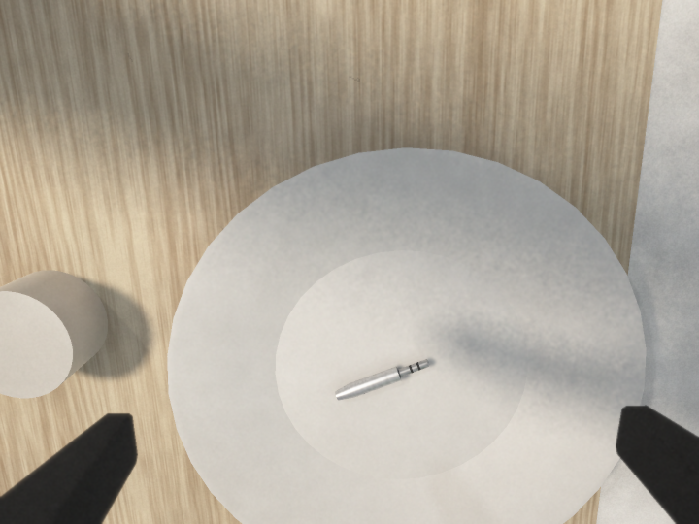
(1) For alignment with the plate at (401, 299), what lateral step should the arm take? A rough figure will do.
Solution: Something like 0.02 m right.
(2) Determine if the end effector, advanced 0.048 m along its pointing direction, would still be short of the cylinder. Reply YES or NO.
Solution: YES
(3) What's the sideways correction so the jaws line up with the cylinder? A rough figure will do.
Solution: 0.12 m left to line up with the cylinder.
(4) Which one is closer to the fingertips here, pixel (463, 366) or pixel (687, 19)?
Solution: closer: pixel (463, 366)
(5) Measure the gap from the fingertips to the plug. A rough figure will do.
Solution: Looks like 0.11 m.
